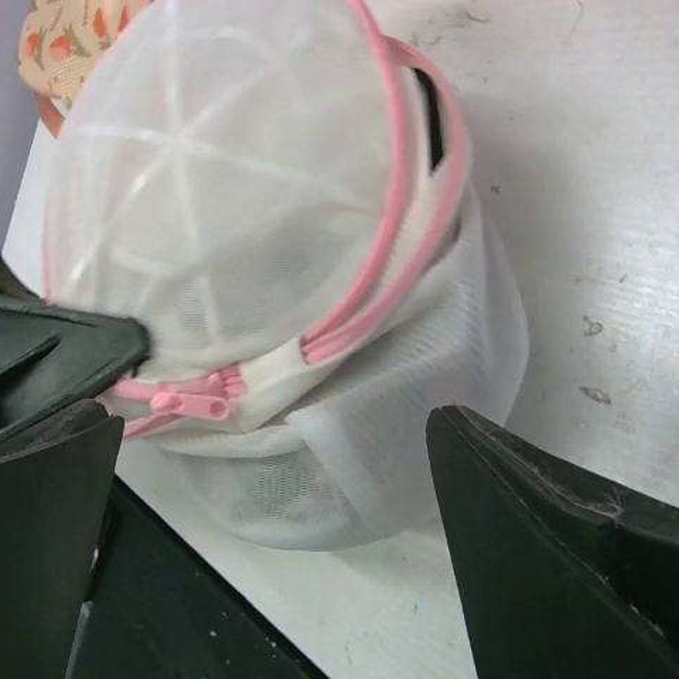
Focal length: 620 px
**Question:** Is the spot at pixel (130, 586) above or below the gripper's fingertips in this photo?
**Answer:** Below.

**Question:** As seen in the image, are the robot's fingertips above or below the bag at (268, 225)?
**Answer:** Below.

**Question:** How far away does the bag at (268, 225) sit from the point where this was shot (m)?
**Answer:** 0.186 m.

